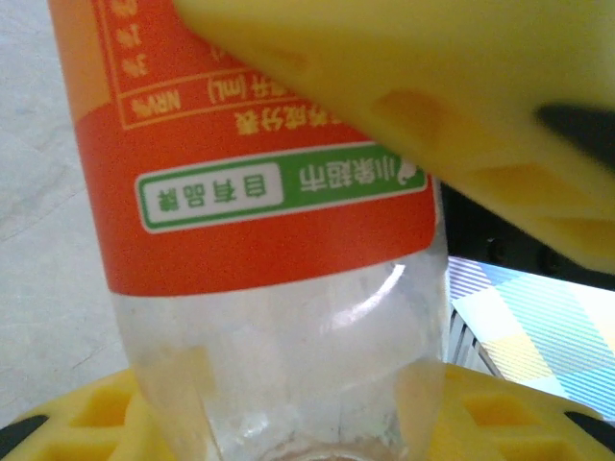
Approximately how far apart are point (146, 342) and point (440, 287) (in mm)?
53

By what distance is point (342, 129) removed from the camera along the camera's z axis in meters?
0.056

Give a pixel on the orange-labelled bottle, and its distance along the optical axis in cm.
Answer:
(260,231), 5.4 cm

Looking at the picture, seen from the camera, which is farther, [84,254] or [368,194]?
[84,254]

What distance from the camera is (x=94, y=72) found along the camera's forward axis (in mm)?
58

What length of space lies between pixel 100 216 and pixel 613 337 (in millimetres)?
667

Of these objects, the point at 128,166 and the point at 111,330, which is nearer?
the point at 128,166

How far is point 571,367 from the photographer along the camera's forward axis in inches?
22.28

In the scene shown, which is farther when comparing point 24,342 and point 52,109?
point 52,109

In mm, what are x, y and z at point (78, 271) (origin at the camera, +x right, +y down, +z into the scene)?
(-163, 29, 273)

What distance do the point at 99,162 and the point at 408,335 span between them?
2.31 inches

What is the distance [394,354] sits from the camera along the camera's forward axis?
0.062 meters

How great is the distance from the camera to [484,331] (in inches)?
24.12

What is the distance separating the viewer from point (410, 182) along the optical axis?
62mm

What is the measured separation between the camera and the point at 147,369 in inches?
2.48

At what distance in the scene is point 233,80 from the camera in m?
0.053

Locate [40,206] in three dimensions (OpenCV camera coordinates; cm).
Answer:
(-19.2, -1.8, 27.5)

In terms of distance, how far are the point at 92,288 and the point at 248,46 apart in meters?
0.278
